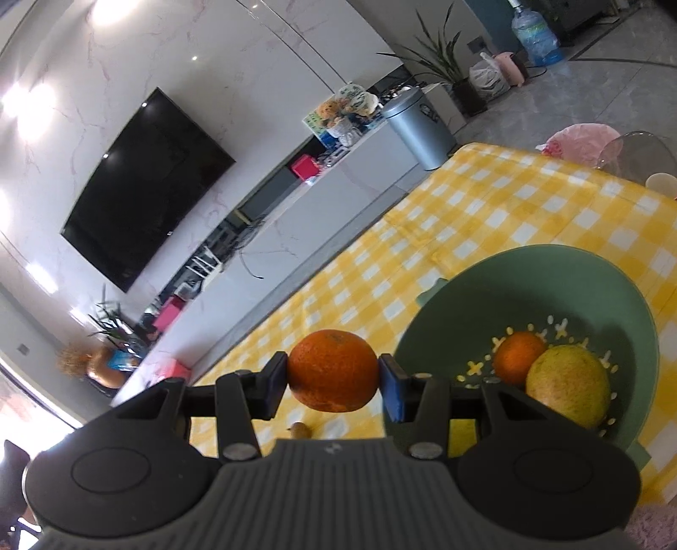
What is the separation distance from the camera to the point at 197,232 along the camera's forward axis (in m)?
1.900

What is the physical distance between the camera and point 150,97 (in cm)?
137.5

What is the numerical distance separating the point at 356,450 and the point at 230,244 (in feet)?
6.677

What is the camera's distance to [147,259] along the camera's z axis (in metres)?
1.825

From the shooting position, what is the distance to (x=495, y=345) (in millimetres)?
267

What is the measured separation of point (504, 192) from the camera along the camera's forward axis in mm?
393

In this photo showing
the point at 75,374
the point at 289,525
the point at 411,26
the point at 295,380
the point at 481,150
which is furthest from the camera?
the point at 75,374

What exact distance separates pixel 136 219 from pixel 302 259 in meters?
1.092

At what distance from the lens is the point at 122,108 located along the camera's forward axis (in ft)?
4.661

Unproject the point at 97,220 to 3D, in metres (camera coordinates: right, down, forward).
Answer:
(-1.530, -0.415, 1.617)

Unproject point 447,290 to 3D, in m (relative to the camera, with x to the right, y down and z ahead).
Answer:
(0.095, 0.005, 0.255)

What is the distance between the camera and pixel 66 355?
1919 mm

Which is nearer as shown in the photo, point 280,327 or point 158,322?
point 280,327

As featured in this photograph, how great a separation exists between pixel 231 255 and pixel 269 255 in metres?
0.269

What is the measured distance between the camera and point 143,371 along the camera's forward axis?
6.628ft

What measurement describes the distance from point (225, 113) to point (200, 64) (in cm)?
37.6

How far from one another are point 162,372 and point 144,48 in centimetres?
217.4

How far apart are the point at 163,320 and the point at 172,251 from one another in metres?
0.504

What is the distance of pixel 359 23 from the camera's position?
4.751 feet

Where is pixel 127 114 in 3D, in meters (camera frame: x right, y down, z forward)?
(-1.276, -1.050, 1.450)

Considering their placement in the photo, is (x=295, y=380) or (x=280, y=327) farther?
(x=280, y=327)

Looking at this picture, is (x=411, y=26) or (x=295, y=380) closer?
(x=295, y=380)

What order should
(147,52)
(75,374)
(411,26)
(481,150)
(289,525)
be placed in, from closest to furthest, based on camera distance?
(289,525), (481,150), (147,52), (411,26), (75,374)
